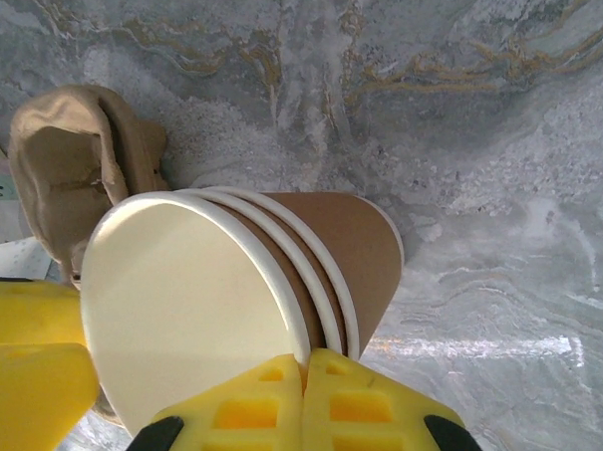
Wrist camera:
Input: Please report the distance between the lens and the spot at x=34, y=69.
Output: 0.307 metres.
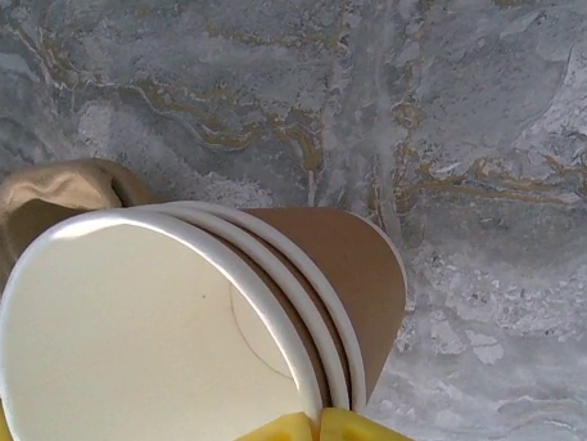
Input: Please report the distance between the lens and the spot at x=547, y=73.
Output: 0.184 metres.
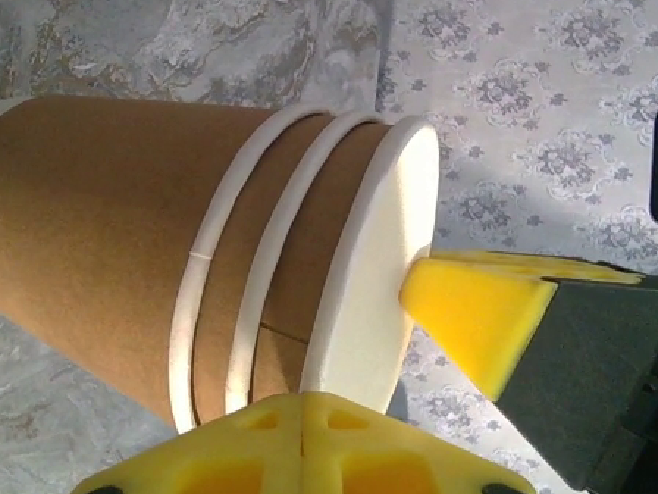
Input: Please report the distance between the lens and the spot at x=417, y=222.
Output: 0.159 metres.
